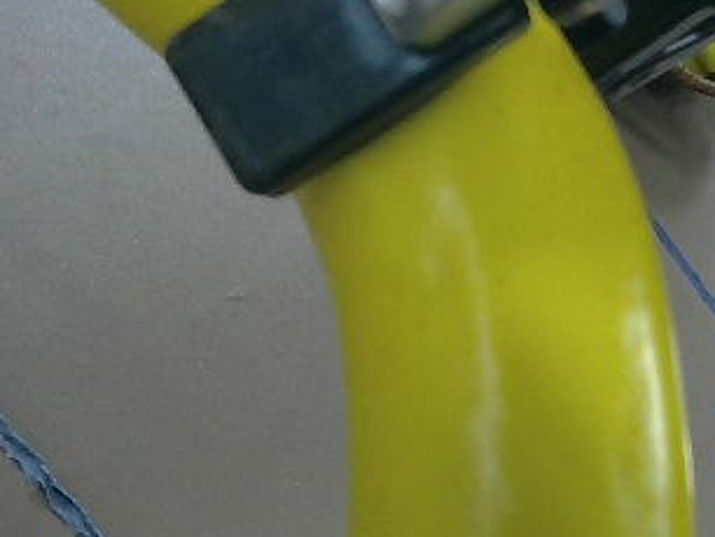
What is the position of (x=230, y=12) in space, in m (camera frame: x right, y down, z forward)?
(-0.016, -0.033, 0.139)

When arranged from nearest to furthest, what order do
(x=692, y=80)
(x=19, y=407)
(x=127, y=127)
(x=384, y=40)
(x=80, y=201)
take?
(x=384, y=40) < (x=19, y=407) < (x=80, y=201) < (x=127, y=127) < (x=692, y=80)

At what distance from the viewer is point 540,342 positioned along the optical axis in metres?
0.137

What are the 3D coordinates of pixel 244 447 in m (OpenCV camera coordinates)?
(-0.041, 0.064, 0.399)

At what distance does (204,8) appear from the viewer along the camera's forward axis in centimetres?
14.6

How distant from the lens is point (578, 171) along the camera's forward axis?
0.464 ft

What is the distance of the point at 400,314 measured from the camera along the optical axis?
14.2cm

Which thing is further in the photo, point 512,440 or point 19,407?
point 19,407

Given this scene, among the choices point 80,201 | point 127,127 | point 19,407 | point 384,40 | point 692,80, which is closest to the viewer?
point 384,40

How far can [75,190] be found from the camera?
0.399 meters

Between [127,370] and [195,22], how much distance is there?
0.255 metres

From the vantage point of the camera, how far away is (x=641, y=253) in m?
0.144

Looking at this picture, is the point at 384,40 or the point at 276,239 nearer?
the point at 384,40

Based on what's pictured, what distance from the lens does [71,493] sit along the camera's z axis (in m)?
0.352

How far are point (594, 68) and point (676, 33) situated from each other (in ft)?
0.045

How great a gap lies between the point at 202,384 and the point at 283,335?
4.5cm

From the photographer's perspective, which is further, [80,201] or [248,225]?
[248,225]

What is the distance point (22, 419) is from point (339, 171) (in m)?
0.243

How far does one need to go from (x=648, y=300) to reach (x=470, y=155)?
0.031m

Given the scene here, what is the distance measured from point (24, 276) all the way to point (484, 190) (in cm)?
26.7

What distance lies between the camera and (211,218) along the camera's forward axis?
0.433 metres

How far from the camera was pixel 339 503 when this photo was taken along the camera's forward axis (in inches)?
16.34

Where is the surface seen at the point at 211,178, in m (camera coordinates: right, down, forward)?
(-0.059, -0.037, 0.442)
